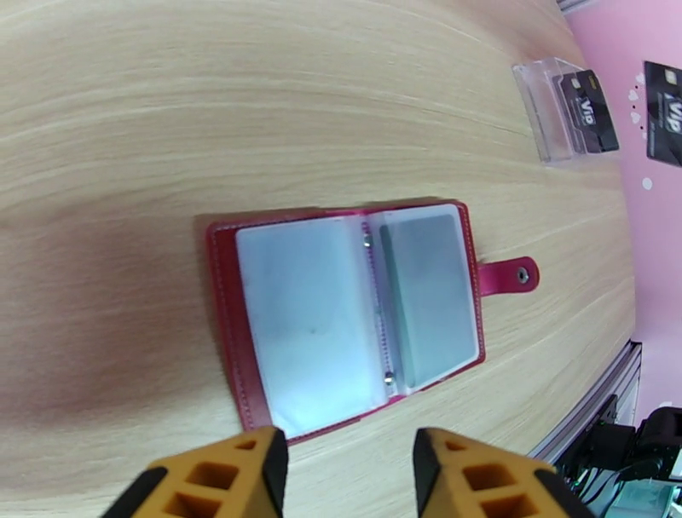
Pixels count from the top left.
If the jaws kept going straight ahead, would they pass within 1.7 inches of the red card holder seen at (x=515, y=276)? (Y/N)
N.

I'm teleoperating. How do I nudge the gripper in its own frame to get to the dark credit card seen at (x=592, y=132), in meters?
The gripper should go 0.253 meters to the right, 0.079 meters up and 0.250 meters forward.

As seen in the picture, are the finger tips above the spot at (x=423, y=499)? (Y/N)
Y.

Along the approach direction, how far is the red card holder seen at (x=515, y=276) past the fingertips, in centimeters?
I'd say 11.5 centimeters.

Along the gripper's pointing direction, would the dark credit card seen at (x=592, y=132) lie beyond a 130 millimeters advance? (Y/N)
Y.

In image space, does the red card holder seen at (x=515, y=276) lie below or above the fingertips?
The red card holder seen at (x=515, y=276) appears above the fingertips in the shot.

